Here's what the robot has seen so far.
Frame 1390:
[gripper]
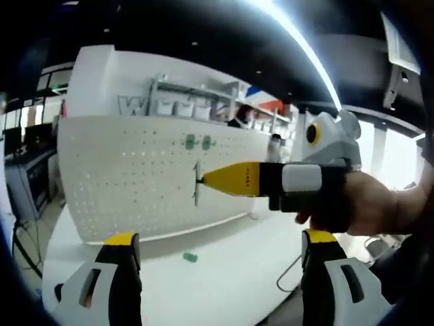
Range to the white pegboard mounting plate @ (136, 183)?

about 0.32 m

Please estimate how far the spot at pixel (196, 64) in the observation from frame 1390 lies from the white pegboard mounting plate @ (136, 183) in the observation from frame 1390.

about 3.15 m

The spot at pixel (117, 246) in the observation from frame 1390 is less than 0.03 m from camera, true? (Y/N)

N

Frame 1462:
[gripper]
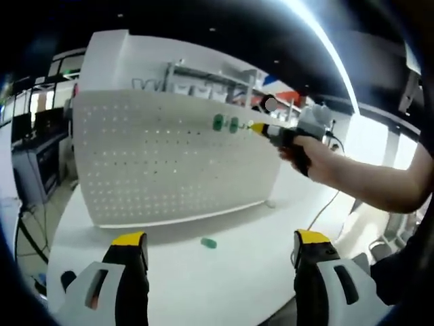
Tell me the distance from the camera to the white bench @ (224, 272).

about 0.29 m

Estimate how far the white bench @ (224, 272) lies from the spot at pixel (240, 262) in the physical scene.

about 0.05 m

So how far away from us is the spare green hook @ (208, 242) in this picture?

about 0.36 m

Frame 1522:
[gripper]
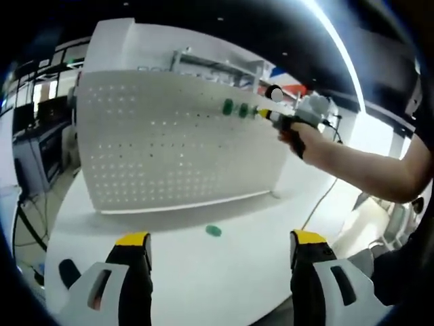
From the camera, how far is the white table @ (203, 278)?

about 0.24 m

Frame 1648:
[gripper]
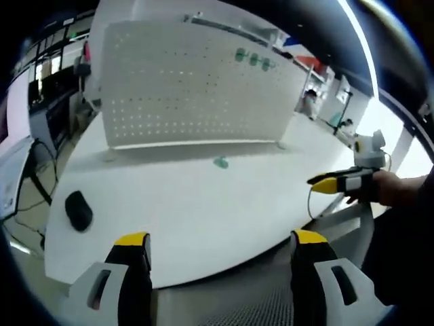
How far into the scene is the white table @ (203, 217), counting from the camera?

about 0.28 m

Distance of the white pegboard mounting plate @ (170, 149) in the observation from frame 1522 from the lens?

about 0.33 m

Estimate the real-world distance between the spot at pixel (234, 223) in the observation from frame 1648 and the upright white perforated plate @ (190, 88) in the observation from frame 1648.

about 0.35 m

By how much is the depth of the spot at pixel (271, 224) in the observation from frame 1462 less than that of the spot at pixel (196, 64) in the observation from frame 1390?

2.05 m

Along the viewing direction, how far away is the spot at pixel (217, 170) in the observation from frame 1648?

about 0.40 m

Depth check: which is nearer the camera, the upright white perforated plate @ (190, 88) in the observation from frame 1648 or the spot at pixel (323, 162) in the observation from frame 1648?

the upright white perforated plate @ (190, 88) in the observation from frame 1648

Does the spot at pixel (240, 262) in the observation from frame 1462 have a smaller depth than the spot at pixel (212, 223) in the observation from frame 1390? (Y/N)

Y

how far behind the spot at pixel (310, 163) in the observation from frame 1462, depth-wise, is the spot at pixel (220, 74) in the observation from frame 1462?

about 1.88 m

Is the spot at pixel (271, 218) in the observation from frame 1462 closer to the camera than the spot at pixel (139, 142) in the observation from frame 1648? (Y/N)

N

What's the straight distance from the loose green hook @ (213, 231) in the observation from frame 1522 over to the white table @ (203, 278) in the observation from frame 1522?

about 0.14 m

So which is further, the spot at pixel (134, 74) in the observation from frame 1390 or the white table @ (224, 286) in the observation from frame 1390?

the spot at pixel (134, 74) in the observation from frame 1390

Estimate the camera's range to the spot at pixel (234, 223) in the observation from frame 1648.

about 0.28 m

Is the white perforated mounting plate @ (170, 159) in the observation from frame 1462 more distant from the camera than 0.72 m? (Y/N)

N

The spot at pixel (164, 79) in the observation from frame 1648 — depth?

about 0.30 m

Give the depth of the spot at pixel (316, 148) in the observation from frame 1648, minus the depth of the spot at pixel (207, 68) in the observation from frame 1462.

-1.67 m

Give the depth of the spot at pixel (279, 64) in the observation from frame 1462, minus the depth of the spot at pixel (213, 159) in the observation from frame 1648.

2.16 m

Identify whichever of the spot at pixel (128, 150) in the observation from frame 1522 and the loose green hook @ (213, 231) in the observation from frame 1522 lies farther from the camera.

the loose green hook @ (213, 231) in the observation from frame 1522

